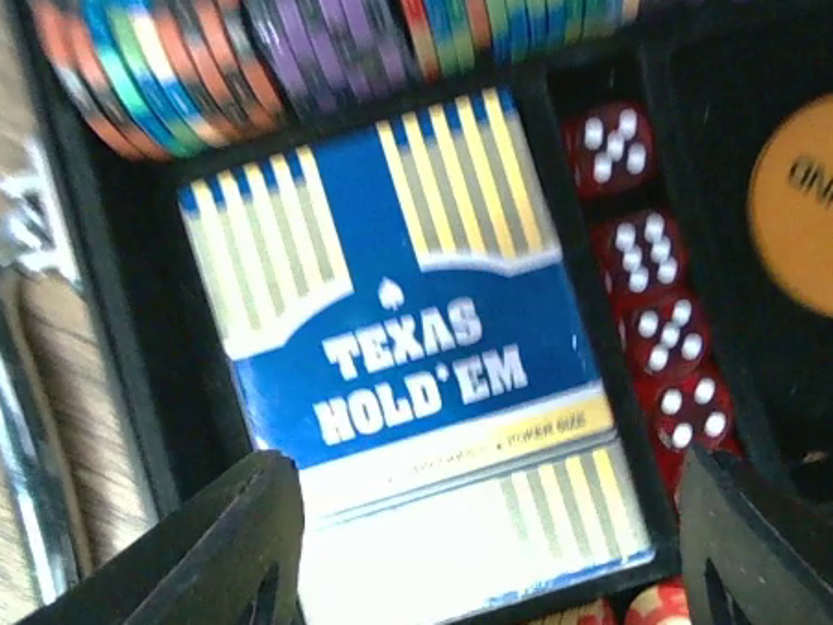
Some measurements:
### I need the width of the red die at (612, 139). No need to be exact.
2cm.

